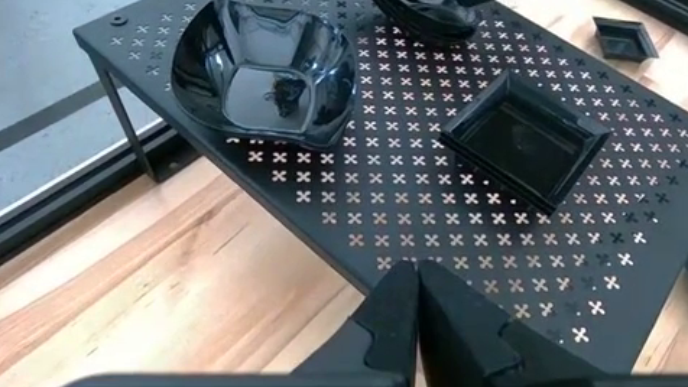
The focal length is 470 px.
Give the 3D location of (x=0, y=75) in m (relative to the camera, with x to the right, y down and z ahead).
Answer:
(-1.104, -0.380, 1.585)

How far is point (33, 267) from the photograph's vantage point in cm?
33.2

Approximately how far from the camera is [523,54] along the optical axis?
28.4 centimetres

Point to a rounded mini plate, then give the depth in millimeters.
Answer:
[260, 68], 250 millimeters

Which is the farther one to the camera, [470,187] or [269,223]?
[269,223]

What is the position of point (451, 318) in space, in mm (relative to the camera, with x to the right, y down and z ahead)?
(17, 20, 73)

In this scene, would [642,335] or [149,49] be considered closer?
[642,335]

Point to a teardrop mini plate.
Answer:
(401, 0)

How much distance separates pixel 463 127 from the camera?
0.731ft

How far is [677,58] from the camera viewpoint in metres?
0.511

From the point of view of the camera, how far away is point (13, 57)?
1.636m

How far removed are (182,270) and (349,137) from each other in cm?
17.3

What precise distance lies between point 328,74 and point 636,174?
16.8 centimetres

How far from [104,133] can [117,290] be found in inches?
51.24

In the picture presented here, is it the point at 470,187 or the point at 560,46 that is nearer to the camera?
the point at 470,187

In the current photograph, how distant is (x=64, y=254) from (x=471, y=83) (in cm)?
29.8

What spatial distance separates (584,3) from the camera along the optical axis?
1.833 ft

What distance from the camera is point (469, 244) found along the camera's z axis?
206 millimetres

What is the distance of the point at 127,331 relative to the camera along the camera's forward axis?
31.1 centimetres
